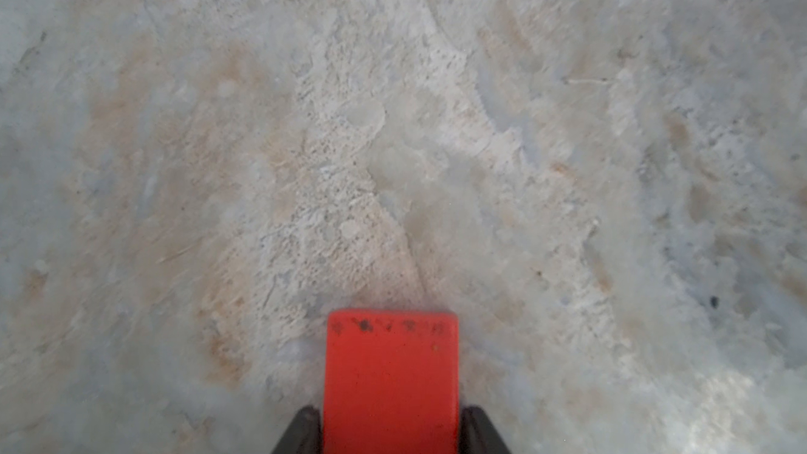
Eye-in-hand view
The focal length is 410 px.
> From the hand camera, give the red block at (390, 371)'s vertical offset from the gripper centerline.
Up 15 mm.
